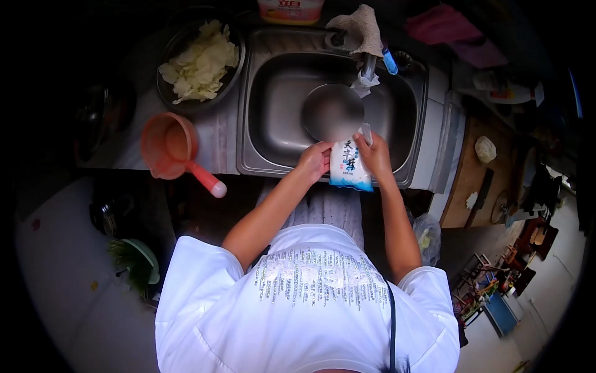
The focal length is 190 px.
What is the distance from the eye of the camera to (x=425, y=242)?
627mm

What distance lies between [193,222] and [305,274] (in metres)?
1.399

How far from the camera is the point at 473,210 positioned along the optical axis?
0.553 meters

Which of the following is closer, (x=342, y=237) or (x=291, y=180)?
(x=291, y=180)

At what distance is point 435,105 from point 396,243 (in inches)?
17.55

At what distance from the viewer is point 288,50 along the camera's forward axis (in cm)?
39.6

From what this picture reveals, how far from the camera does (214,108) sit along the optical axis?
1.452ft

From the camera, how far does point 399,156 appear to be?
53.8 centimetres

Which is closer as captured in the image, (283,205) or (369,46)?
(369,46)

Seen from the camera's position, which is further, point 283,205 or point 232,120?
point 232,120

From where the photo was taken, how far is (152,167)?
1.348 feet

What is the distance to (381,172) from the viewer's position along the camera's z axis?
0.364 metres

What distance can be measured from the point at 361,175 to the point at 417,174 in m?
0.272

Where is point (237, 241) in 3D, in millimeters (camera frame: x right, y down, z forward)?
(-119, 101, 336)

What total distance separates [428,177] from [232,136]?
2.068ft

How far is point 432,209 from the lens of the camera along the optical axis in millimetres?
573

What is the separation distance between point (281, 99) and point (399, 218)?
18.40 inches

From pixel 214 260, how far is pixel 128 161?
1.911 feet

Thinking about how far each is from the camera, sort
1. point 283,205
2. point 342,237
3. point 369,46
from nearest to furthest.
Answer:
point 369,46
point 283,205
point 342,237

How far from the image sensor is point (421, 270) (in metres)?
0.297

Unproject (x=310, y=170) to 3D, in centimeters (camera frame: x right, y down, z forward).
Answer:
(2.0, -3.3, 39.5)

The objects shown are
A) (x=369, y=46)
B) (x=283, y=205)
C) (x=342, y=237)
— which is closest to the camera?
(x=369, y=46)

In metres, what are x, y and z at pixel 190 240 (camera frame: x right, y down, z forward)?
(-0.188, 0.091, 0.279)
